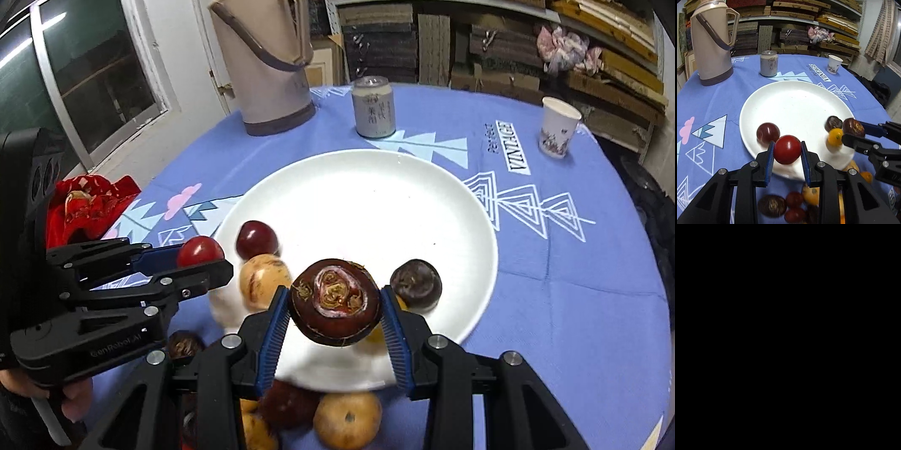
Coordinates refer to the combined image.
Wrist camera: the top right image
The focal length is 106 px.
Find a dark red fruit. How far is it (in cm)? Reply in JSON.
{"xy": [768, 132], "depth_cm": 16.8}
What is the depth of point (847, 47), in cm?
111.1
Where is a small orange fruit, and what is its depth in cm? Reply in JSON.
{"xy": [835, 137], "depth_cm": 18.1}
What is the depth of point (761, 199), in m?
0.119
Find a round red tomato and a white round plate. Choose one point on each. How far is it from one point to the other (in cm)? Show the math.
Round red tomato: pixel (787, 149), depth ≈ 10.0 cm
White round plate: pixel (796, 103), depth ≈ 27.5 cm
Difference across the image ≈ 7.0 cm
Depth difference = 27.5 - 10.0 = 17.5 cm
Distance = sqrt(difference across the image^2 + depth difference^2) = sqrt(7.0^2 + 17.5^2) = 18.8 cm
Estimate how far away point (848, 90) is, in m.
0.380
